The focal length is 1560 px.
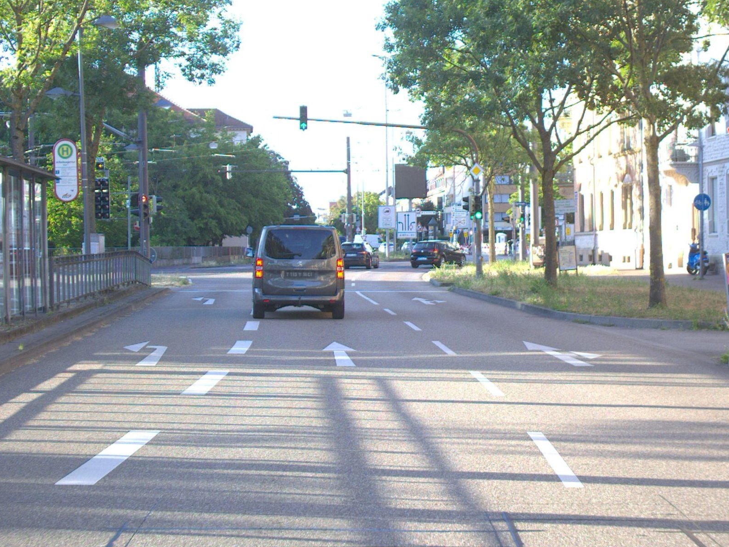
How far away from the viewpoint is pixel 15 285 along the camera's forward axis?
22885 millimetres

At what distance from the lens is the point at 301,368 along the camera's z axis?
19.5 meters

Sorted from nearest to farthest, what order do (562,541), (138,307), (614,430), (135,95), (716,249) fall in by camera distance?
(562,541), (614,430), (138,307), (135,95), (716,249)

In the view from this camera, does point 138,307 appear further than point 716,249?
No

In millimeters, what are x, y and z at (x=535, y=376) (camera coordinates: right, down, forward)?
(2019, 1208, 18406)

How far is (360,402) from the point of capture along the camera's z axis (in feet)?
50.0

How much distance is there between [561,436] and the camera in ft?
41.9

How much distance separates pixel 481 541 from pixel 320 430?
15.9 feet

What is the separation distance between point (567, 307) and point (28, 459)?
2311 cm

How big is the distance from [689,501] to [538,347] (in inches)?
552

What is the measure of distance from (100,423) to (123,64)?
2510 cm

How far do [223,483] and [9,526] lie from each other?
6.21 ft

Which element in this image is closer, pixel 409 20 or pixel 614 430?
pixel 614 430

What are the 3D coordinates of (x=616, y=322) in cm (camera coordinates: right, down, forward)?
(478, 91, 2967)

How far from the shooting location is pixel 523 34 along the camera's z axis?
27.8 metres

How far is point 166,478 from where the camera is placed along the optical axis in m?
10.3

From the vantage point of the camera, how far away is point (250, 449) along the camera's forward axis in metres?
11.8

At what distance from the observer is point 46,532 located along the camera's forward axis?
27.5 ft

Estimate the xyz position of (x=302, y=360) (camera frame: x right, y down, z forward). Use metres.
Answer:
(-0.81, 1.13, 20.52)

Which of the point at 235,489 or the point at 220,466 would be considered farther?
the point at 220,466

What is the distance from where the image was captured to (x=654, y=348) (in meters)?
23.7

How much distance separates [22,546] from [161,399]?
294 inches

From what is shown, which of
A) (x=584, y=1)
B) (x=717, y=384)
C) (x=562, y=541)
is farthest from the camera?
(x=584, y=1)
